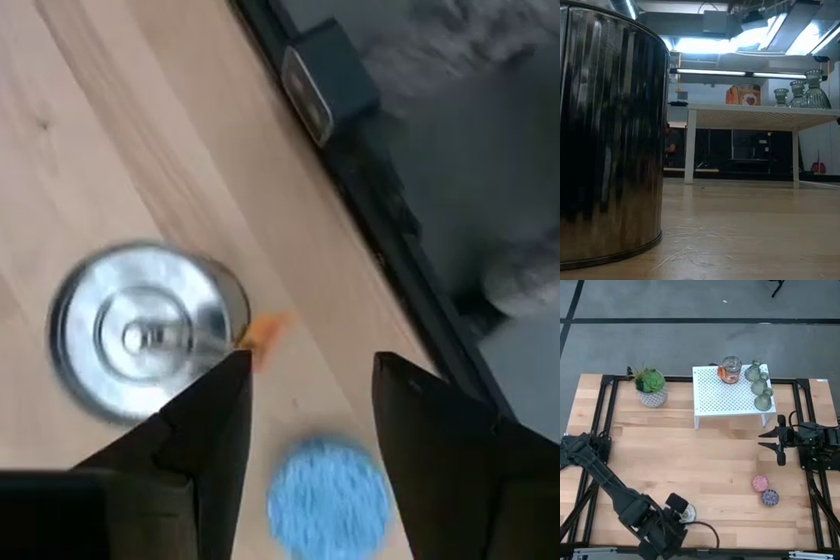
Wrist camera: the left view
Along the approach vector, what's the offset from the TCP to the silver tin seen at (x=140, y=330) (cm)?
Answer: around 9.1 cm
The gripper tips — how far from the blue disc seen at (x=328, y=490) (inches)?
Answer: around 6.4 in
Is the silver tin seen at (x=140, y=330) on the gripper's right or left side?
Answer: left
